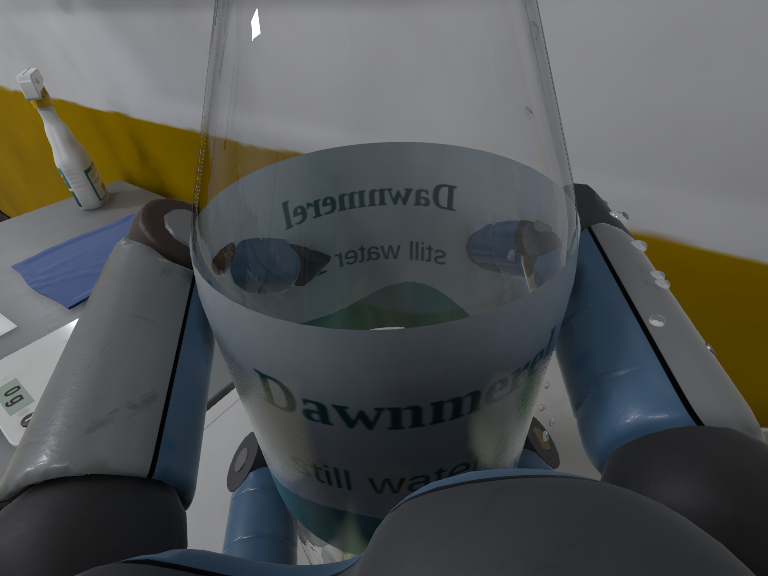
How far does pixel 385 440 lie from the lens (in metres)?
0.06

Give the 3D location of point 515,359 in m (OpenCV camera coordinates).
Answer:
(0.020, 0.011, 0.061)

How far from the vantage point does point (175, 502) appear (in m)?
0.06

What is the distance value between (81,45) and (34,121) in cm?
62.4

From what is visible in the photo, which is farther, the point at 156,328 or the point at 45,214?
the point at 45,214

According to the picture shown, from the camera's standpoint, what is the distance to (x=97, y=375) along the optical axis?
58 mm

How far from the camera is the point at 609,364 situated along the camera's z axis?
6.1 centimetres

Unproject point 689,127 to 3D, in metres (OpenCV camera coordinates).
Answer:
(0.239, -0.126, 0.309)

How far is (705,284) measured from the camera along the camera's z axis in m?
0.36

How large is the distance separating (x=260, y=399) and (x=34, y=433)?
0.097ft

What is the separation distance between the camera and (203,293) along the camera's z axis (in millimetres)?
65

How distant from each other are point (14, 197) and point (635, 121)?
8.918 ft

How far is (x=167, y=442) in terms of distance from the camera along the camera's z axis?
0.184 feet

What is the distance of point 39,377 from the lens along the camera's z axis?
18.54 inches

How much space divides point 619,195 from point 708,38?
0.411ft

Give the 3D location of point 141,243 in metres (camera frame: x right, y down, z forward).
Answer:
(-0.049, -0.009, 0.080)

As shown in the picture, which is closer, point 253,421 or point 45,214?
point 253,421

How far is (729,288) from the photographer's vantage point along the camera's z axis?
1.151 feet

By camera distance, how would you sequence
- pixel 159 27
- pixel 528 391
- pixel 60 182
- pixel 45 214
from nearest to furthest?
pixel 528 391 < pixel 159 27 < pixel 45 214 < pixel 60 182

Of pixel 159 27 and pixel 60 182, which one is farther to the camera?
pixel 60 182

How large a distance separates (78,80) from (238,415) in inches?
36.46

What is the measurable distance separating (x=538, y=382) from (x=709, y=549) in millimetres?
44

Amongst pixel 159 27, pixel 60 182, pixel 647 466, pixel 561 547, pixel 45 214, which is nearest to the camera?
pixel 561 547
